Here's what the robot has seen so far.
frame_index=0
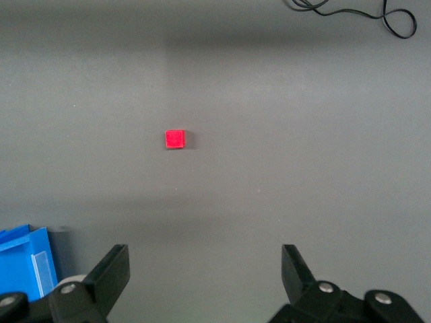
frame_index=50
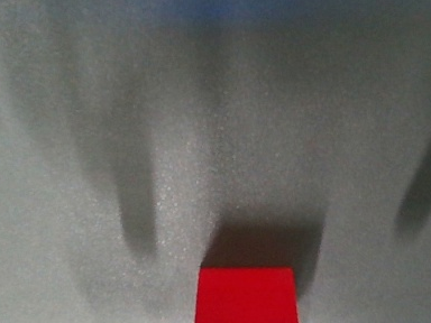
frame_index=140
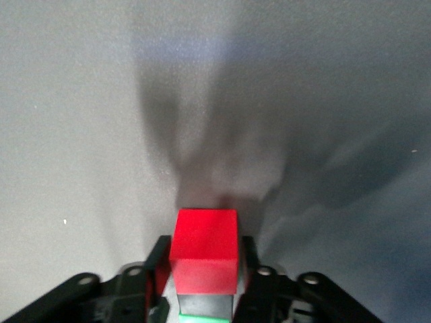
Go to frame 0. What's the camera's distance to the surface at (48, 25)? I'd estimate 22.0 inches.
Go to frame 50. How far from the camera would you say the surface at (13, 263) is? Somewhere near 6.6 inches.
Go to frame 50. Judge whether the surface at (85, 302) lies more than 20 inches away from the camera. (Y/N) N.
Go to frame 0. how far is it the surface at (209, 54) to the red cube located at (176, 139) Around 7.7 inches.
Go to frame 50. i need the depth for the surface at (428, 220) Roughly 5.8 inches from the viewpoint.
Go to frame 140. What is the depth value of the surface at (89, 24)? I'd estimate 4.1 inches.
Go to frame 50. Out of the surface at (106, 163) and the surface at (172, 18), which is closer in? The surface at (172, 18), I think.
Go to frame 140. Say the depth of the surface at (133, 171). The camera is 5.9 inches from the surface at (133, 171).
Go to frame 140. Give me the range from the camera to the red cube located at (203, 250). I'd estimate 5.3 inches.
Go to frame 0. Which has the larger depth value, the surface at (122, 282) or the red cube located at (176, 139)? The red cube located at (176, 139), I'd say.
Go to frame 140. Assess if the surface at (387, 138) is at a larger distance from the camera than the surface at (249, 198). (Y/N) N.
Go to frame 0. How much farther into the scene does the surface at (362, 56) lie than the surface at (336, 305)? I'd say 18.1 inches.
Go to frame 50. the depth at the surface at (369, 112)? It's roughly 4.9 inches from the lens.
